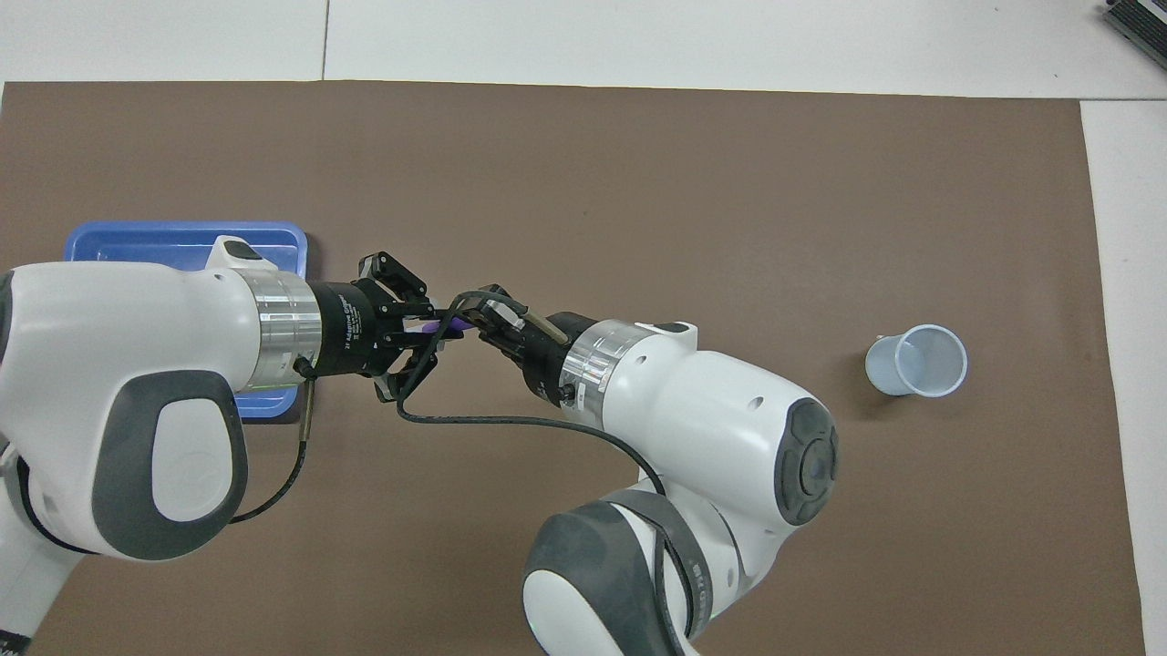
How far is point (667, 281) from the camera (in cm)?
89.4
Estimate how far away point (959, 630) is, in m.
0.825
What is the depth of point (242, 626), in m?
0.815
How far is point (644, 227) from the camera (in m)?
0.905
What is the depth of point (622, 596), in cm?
33.4
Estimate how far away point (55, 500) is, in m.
0.344
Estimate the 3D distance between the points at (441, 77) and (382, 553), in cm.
68.3
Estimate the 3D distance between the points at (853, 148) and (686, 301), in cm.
34.5
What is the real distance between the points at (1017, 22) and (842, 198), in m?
0.401
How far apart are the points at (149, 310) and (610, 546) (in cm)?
29.7
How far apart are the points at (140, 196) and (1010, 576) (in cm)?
132.4
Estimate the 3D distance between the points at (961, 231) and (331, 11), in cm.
99.1
